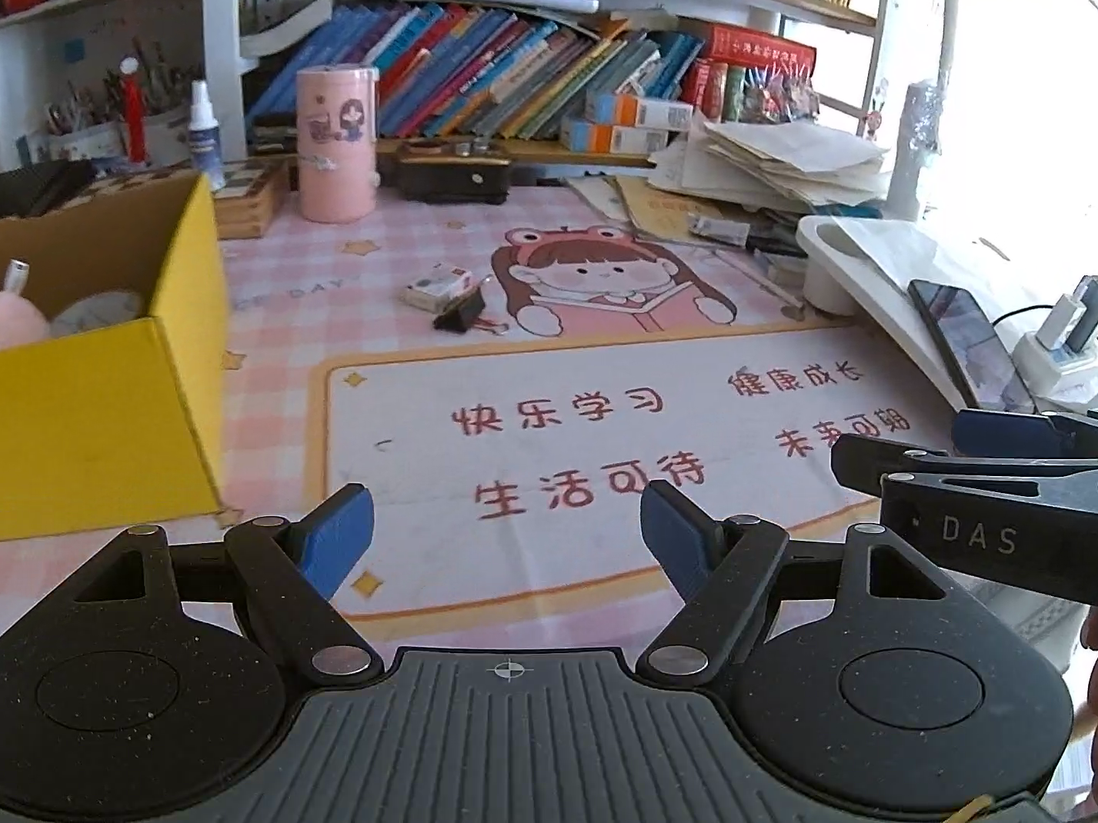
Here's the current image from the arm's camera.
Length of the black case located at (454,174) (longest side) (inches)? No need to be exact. My estimate is 5 inches.
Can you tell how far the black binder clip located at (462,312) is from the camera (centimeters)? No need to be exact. 40 centimeters or so.
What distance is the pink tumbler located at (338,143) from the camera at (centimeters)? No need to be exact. It's roughly 52 centimeters from the lens.
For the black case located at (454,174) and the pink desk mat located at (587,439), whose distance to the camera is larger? The farther one is the black case.
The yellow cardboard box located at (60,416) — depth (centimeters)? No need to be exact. About 19 centimeters from the camera.
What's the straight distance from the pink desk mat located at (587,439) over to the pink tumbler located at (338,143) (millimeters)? approx 381 millimeters
